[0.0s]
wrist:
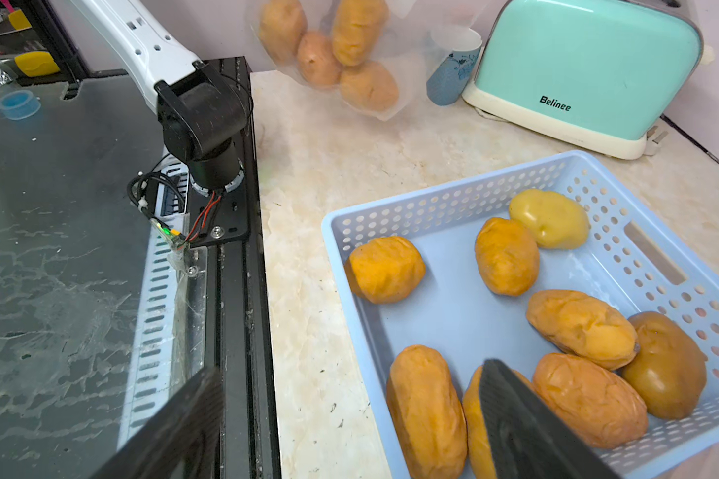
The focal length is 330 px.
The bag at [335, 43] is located 40.8 cm from the end effector's fingertips.
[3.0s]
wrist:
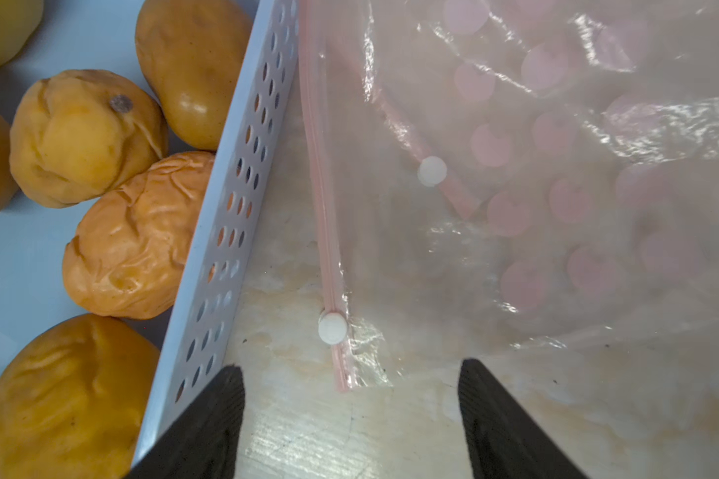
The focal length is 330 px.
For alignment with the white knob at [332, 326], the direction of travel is left.
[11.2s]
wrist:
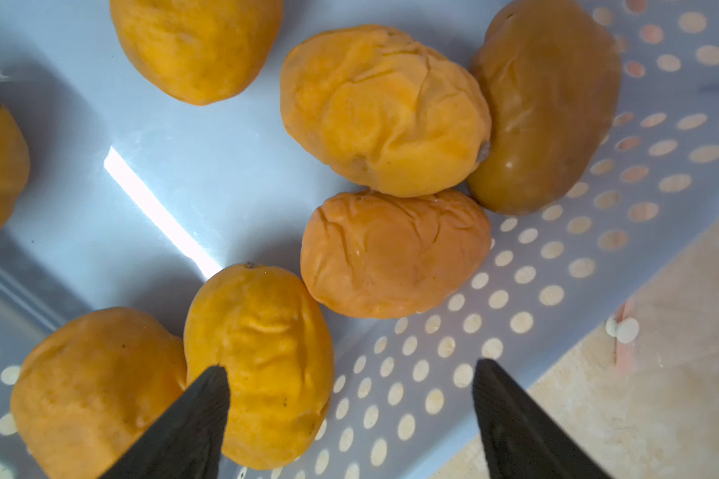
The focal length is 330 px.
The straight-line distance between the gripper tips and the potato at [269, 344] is 5.2 cm.
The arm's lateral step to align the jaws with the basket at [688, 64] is 12.9 cm to the right.
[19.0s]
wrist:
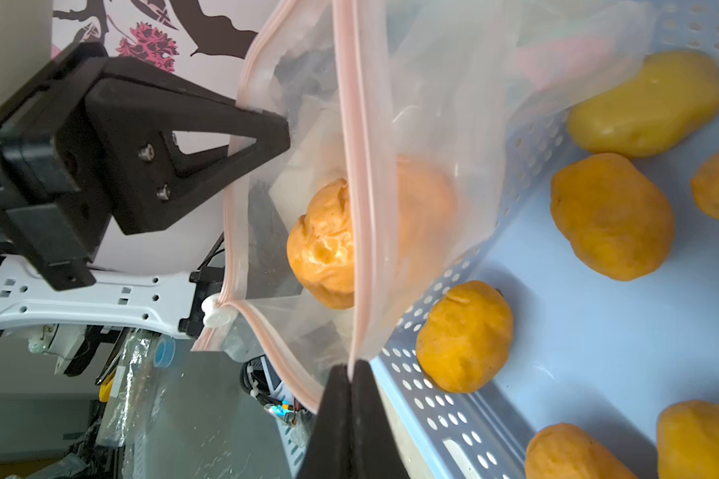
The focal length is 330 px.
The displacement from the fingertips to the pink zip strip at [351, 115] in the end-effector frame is 0.1 cm to the left, 6.6 cm up and 2.5 cm forward.
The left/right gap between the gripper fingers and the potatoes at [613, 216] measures 17.2 cm to the right.
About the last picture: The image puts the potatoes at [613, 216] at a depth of 21.9 cm.
